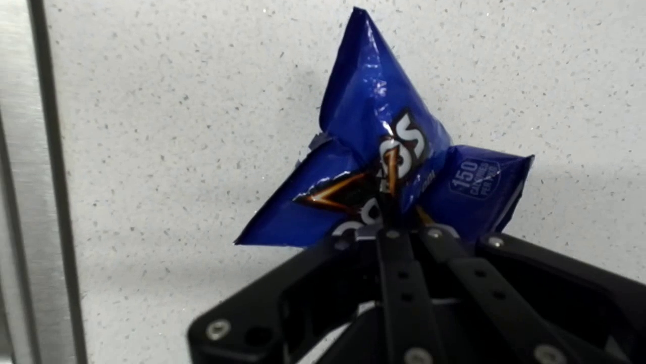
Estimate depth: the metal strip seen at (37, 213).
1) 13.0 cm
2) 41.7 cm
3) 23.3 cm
3
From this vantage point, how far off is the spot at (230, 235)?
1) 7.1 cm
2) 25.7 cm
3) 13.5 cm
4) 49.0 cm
2
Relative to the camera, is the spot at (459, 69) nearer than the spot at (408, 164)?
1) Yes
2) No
2
